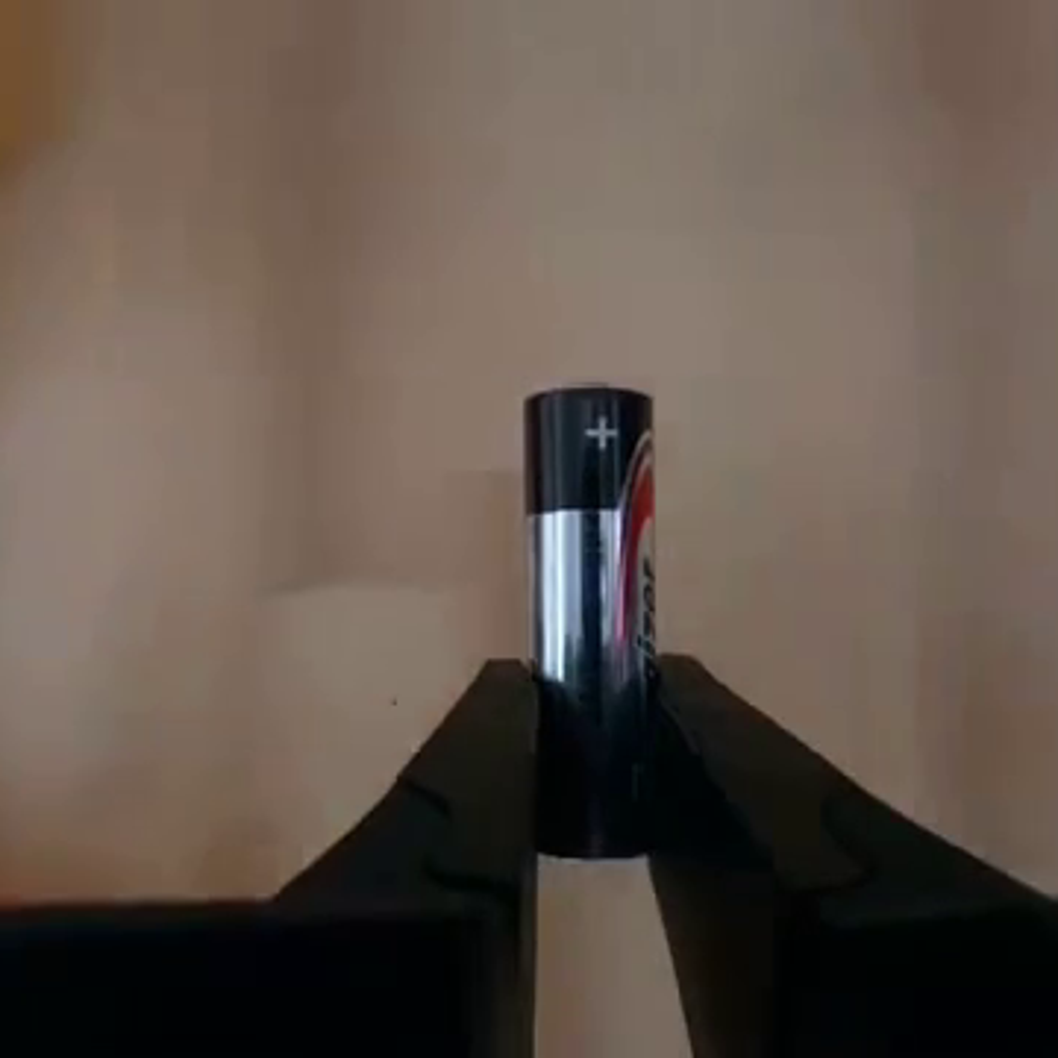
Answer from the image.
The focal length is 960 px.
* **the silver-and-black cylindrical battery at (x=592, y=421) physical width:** 12mm.
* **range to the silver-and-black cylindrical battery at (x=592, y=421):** 96mm.
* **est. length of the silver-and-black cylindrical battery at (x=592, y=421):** 47mm.
